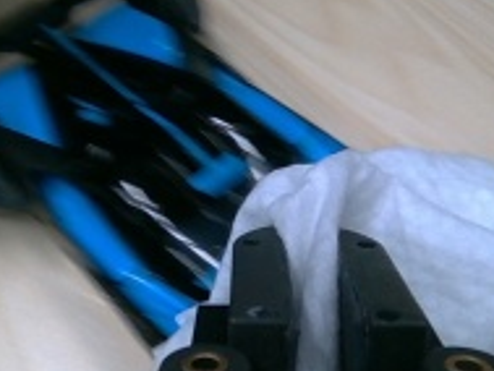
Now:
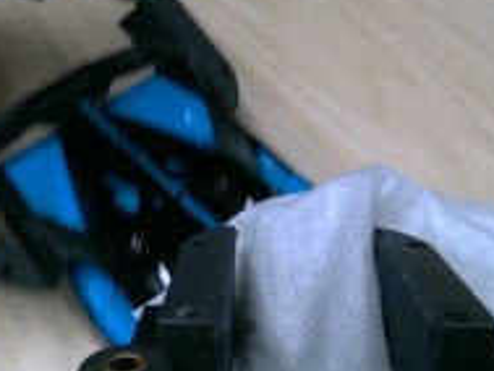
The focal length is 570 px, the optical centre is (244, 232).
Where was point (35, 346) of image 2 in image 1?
[13, 261]
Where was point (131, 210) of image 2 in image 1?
[88, 123]
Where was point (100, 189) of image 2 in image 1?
[58, 105]
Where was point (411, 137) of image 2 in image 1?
[363, 54]
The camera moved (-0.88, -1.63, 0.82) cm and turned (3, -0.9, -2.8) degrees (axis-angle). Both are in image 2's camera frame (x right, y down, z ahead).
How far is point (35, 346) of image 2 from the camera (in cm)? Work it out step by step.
Match in image 1: (13, 261)
Lens distortion: small
Without the rotation = (13, 261) rotated by (-3, 0.9, 2.8) degrees = (21, 280)
Parallax in y = 280 - 346 = -66 px
Pixels from centre = 280 - 232 = 48 px
Depth = (focal length * move down - pixels from centre * move ahead) / parallax = (570 * (-1.63) - 48 * 0.82) / (-66) = (-929.1 - 39.36) / (-66) = -968.46 / (-66) = 14.7 cm
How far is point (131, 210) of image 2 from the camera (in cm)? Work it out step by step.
Match in image 1: (88, 123)
Lens distortion: small
Without the rotation = (88, 123) rotated by (-3, 0.9, 2.8) degrees = (104, 147)
Parallax in y = 147 - 210 = -63 px
Pixels from centre = 147 - 232 = -85 px
Depth = (focal length * move down - pixels from centre * move ahead) / parallax = (570 * (-1.63) - (-85) * 0.82) / (-63) = (-929.1 - (-69.7)) / (-63) = -859.4 / (-63) = 13.6 cm
